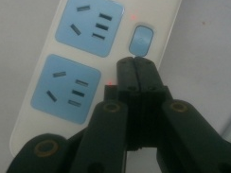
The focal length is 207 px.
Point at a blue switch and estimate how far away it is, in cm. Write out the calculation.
Location: (140, 39)
Endpoints: (136, 55), (145, 27)
Span in the image = √((145 - 136)² + (55 - 27)²) = 29 px
Actual span ≈ 1.8 cm
Distance = focal length × actual span / span in the image = 207 × 1.8 / 29 = 12.8 cm
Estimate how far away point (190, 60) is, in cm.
15.4
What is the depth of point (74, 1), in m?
0.124
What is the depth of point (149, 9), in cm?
12.5
